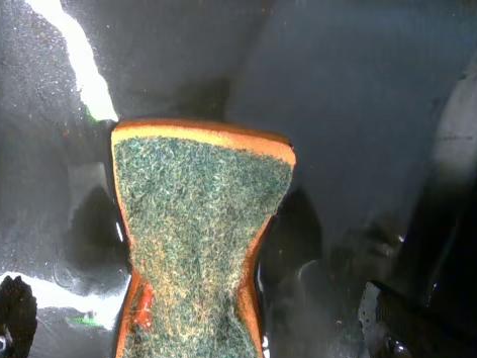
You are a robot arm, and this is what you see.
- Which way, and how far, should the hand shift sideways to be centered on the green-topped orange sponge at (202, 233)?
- right by 0.2 cm
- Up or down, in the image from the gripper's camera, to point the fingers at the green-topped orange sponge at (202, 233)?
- up
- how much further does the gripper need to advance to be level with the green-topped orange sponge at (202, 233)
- 0.9 cm
